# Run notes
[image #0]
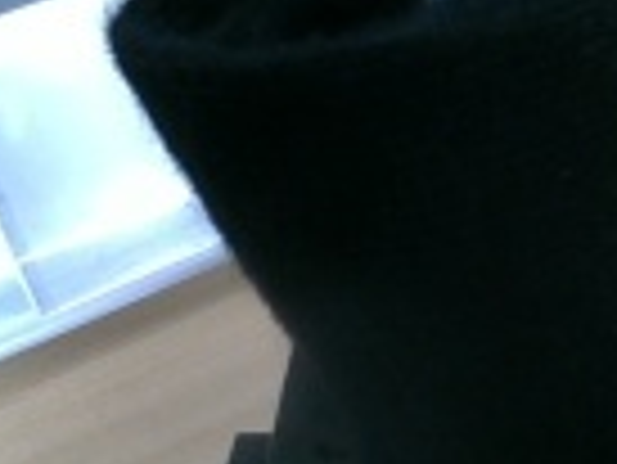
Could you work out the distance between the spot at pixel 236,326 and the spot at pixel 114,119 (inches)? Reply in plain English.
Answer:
The distance of the spot at pixel 236,326 from the spot at pixel 114,119 is about 2.4 in.
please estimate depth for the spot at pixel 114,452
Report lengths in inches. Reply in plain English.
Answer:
Relative to the camera, the spot at pixel 114,452 sits at a depth of 10.1 in.
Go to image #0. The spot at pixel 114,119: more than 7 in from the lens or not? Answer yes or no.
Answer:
yes
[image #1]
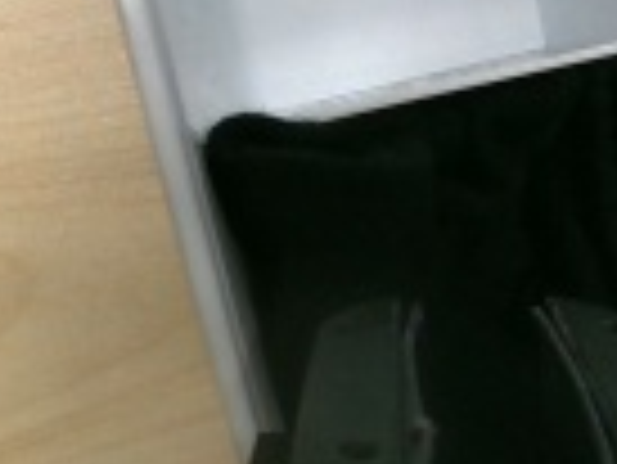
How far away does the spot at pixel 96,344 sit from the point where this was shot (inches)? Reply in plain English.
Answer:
In this image, the depth of the spot at pixel 96,344 is roughly 7.0 in.
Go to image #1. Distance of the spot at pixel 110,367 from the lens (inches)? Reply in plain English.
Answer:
The spot at pixel 110,367 has a depth from the camera of 7.0 in.
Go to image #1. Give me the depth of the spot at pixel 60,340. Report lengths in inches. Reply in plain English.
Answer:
Seen from the camera, the spot at pixel 60,340 lies at a depth of 6.9 in.
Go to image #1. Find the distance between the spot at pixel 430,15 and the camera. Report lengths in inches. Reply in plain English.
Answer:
The spot at pixel 430,15 has a depth from the camera of 6.7 in.
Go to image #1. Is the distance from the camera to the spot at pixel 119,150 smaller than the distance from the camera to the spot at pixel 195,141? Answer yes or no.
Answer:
no
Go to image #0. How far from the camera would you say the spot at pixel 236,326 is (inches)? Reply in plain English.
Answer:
The spot at pixel 236,326 is at a depth of 10.4 in.
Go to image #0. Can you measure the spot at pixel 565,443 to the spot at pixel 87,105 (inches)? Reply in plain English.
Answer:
The spot at pixel 565,443 and the spot at pixel 87,105 are 7.9 in apart.
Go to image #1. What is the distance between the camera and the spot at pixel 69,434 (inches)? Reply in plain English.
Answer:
Along the camera's viewing axis, the spot at pixel 69,434 is 7.0 in out.
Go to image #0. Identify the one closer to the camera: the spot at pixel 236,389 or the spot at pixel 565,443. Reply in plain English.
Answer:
Between the spot at pixel 565,443 and the spot at pixel 236,389, the nearer to the camera turns out to be the spot at pixel 565,443.
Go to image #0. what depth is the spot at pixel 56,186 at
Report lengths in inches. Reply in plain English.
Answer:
The spot at pixel 56,186 appears at a camera distance of 9.8 in.
